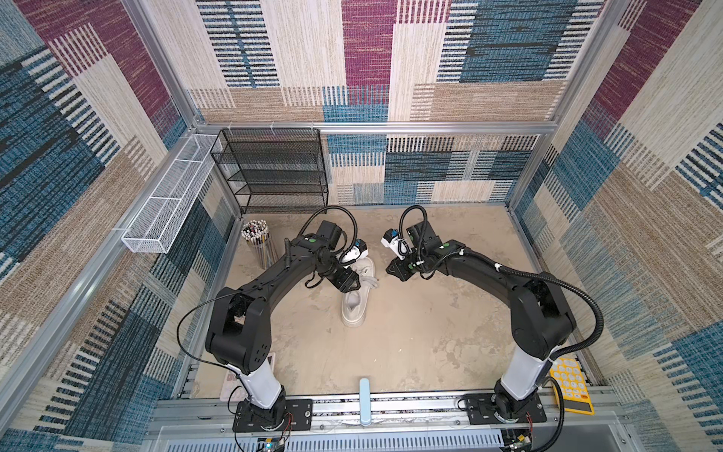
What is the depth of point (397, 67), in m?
0.827
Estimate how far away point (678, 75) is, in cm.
58.9
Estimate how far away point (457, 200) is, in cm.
126.7
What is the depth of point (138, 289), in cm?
72.0
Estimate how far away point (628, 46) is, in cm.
70.6
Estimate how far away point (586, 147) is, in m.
0.838
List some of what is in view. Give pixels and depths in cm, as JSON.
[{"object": "black wire mesh shelf", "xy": [265, 168], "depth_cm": 110.5}, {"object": "white wire mesh basket", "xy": [159, 221], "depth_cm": 72.9}, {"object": "clear tube of coloured pencils", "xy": [256, 233], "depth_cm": 90.5}]
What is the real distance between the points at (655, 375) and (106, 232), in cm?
128.9
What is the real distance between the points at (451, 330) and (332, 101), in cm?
81.3
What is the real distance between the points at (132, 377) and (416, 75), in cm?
110.2
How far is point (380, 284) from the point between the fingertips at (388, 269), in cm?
10.1
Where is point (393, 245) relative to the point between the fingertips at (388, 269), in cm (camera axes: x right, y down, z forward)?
0.9, -7.8, -7.4
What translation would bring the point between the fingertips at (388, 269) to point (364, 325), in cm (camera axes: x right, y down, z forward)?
-7.5, 17.6, -0.4
